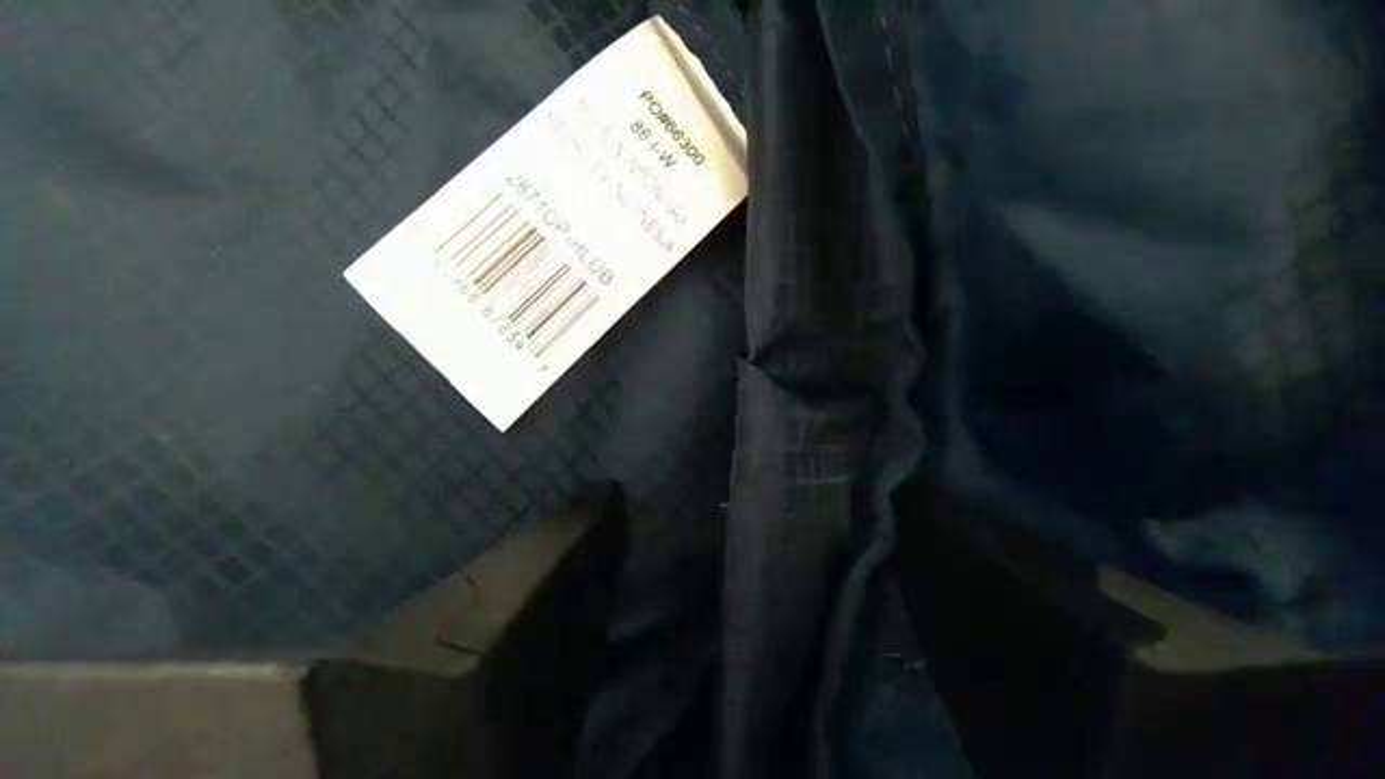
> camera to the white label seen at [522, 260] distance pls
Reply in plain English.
9.9 cm or so.
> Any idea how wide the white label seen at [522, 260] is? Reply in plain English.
Around 2.9 cm across.
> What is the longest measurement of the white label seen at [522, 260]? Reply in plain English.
My estimate is 5.8 cm.
